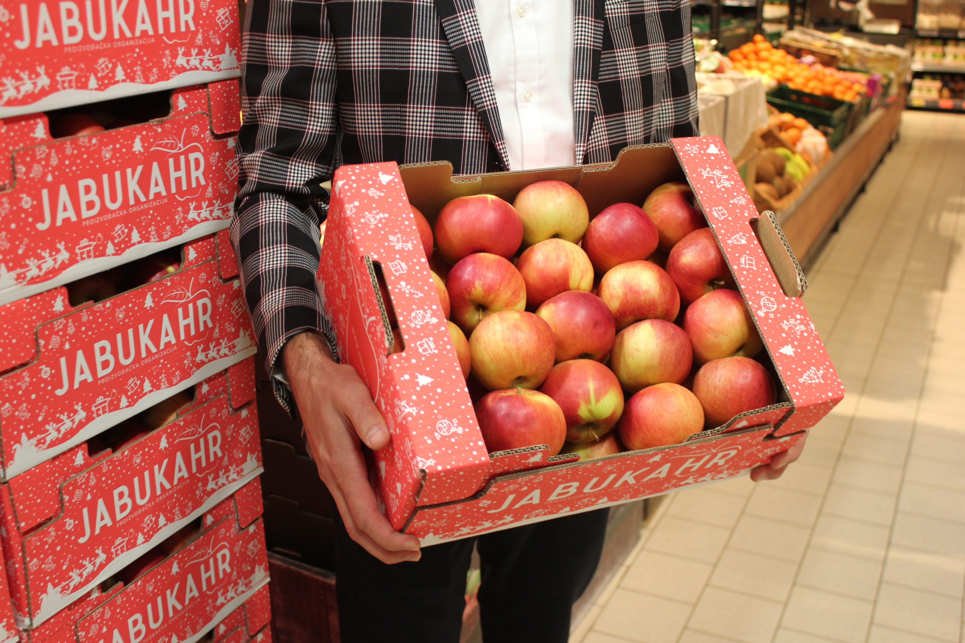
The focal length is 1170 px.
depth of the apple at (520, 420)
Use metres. Maybe 0.983 m.
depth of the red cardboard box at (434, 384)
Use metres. Maybe 0.929 m.
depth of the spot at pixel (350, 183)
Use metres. Maybe 1.008 m.
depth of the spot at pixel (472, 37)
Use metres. Maybe 1.214 m.
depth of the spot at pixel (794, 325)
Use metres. Maybe 1.055 m.
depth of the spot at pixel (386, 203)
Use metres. Maybe 1.006 m.
